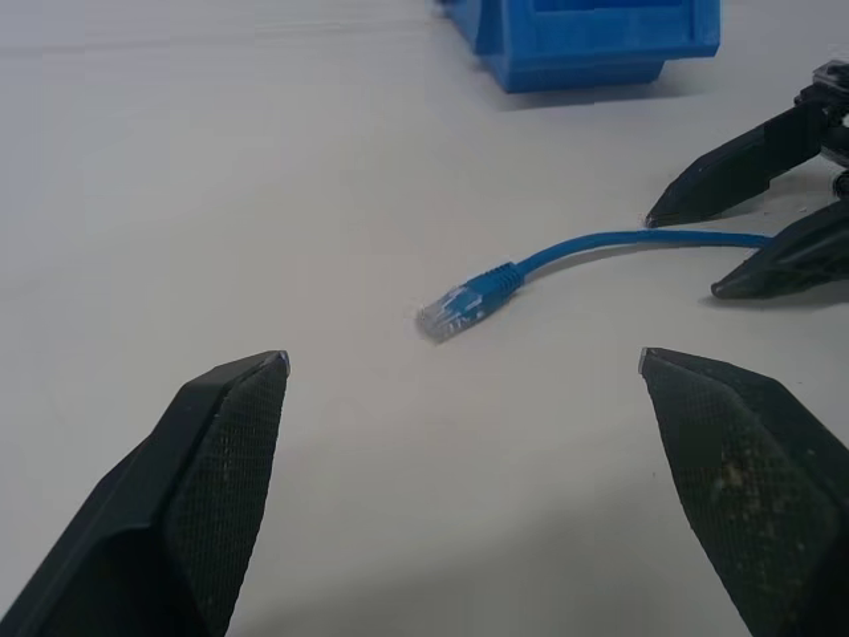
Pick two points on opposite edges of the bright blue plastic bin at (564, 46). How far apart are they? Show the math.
Physical size ≈ 12.5 cm
Edges: (471, 46), (718, 46)
Size in the image = 718 - 471 = 247 px
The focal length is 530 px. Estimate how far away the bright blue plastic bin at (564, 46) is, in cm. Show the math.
Depth = focal length * physical size / size in the image = 530 * 12.5 / 247 = 26.8 cm
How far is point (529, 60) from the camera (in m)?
0.25
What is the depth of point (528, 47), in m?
0.25
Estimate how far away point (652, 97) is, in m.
0.28
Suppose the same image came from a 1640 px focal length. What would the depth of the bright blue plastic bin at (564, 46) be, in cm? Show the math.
Depth = focal length * physical size / size in the image = 1640 * 12.5 / 247 = 83.0 cm
